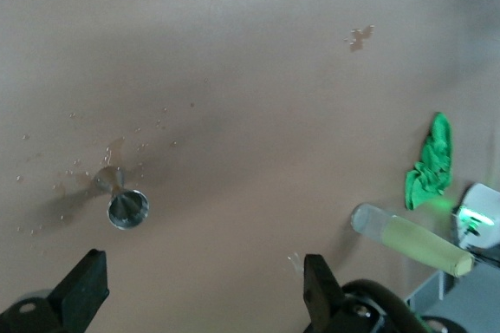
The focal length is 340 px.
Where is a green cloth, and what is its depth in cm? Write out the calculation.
Location: (427, 180)
Opposite edges: (413, 209), (451, 133)
Size in the image = √((451 - 413)² + (209 - 133)²) = 85 px
Actual size ≈ 22.5 cm
Depth = focal length · actual size / size in the image = 340 · 22.5 / 85 = 90.0 cm
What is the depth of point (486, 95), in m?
0.99
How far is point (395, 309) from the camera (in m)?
0.11
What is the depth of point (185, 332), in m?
0.61
